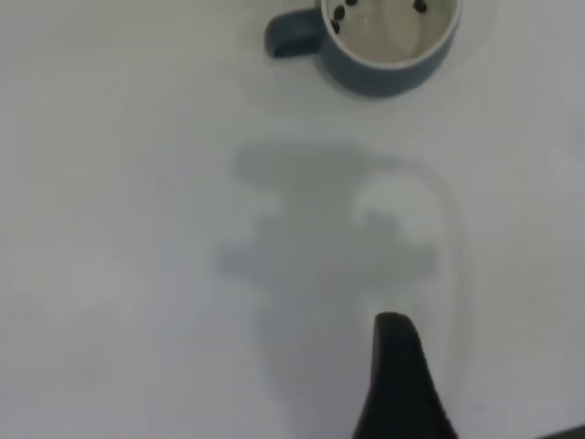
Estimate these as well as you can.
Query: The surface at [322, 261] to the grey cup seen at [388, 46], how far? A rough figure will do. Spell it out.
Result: One hundred sixty-five millimetres
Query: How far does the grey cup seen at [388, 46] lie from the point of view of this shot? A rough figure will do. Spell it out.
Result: Four hundred five millimetres
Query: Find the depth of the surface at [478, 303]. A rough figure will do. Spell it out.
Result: Four hundred twenty-four millimetres
